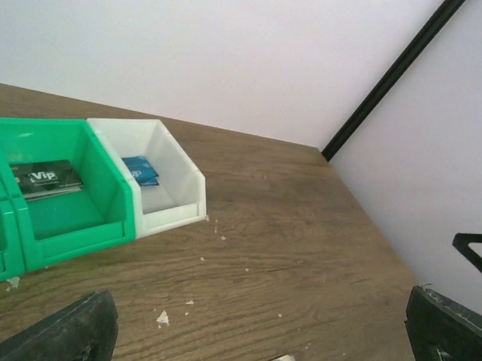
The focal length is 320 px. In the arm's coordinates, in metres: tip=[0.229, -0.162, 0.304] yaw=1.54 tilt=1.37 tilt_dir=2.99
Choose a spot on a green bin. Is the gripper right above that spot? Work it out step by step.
Green bin: pixel (74, 220)
Where the gripper would land: below the picture
Offset right in the picture ≈ -0.117 m
Offset up in the picture ≈ 0.247 m
Picture right, in the arm's axes = (cos(yaw), sin(yaw)) = (cos(1.54), sin(1.54)) = (0.031, 1.000)
Picture up, in the arm's axes = (-sin(yaw), cos(yaw)) = (-1.000, 0.031)
Move = offset right × picture right + offset up × picture up = -0.117 × (0.031, 1.000) + 0.247 × (-1.000, 0.031) = (-0.251, -0.109) m
New position = tip + move = (0.229, -0.162) + (-0.251, -0.109) = (-0.022, -0.271) m
Distance to move = √((-0.251)² + (-0.109)²) = 0.274 m
Lined up (within 0.02 m)? 0.274 ≥ 0.02, so no
